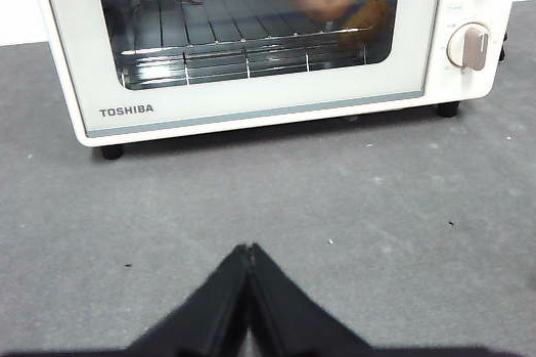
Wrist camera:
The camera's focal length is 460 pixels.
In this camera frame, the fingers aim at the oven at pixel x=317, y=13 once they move up.
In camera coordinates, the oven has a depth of 14 in.
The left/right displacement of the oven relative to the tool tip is 2 in right.
